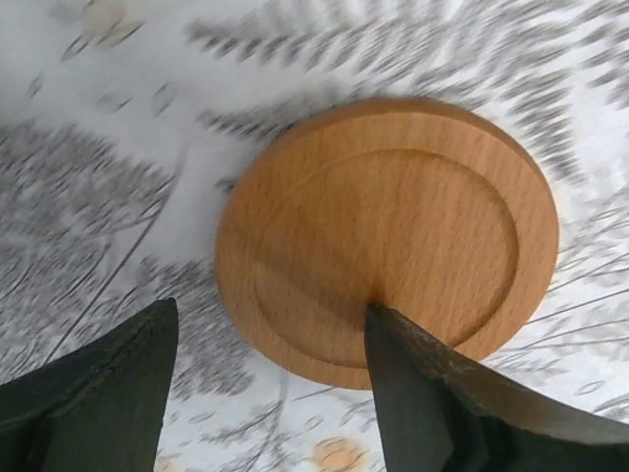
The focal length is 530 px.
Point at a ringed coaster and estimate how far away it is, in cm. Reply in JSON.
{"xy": [390, 211], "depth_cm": 13.3}
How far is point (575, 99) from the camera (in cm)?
12.2
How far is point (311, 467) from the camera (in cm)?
19.9
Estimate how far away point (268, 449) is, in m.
0.195
